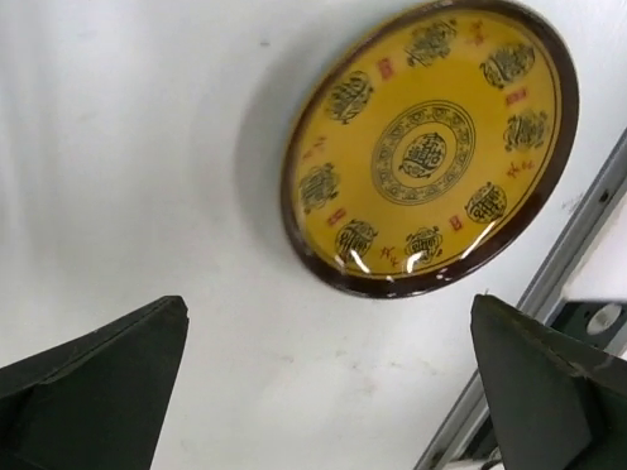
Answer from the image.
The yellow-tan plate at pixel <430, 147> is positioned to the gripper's right.
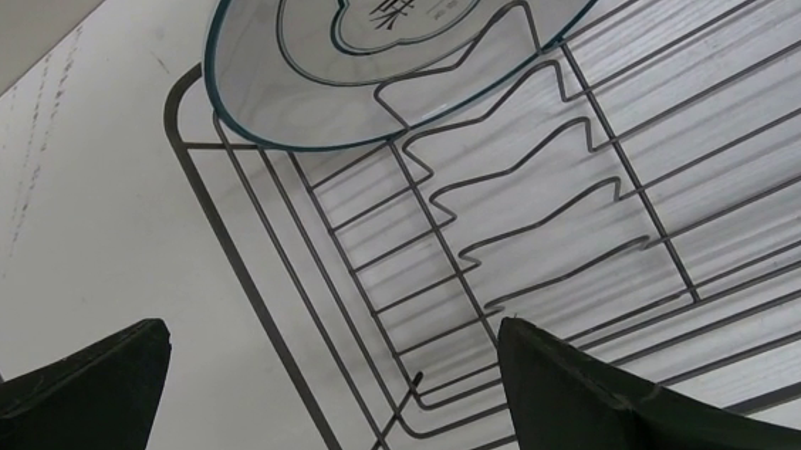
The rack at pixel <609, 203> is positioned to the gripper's right.
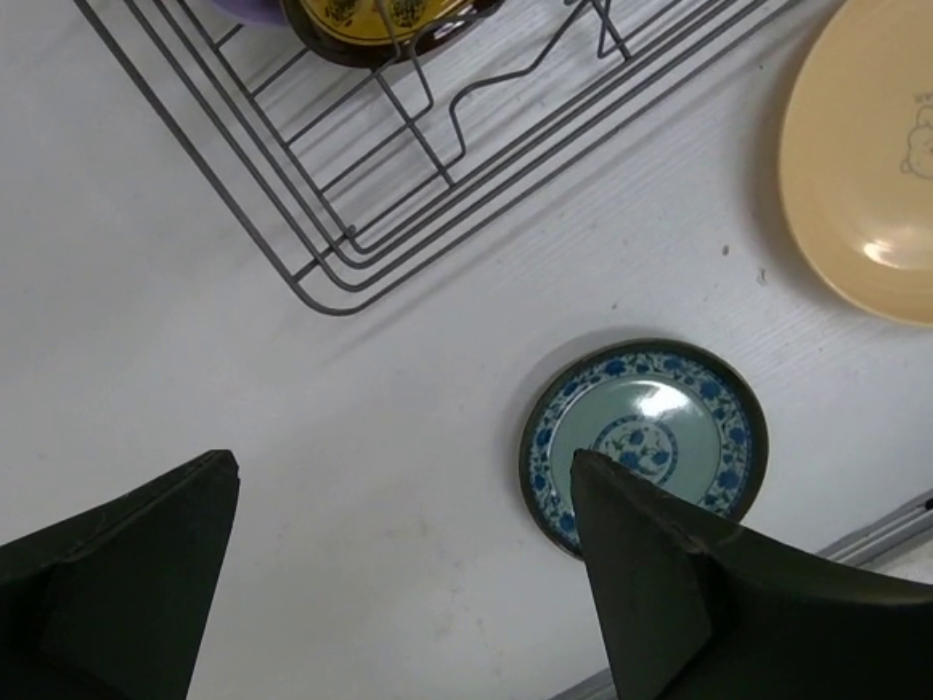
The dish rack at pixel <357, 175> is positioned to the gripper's left.
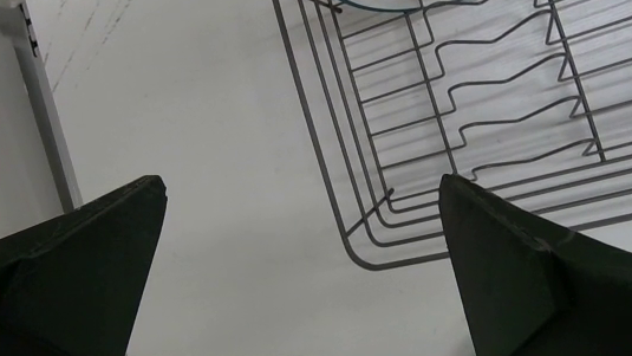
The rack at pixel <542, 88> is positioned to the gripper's right.
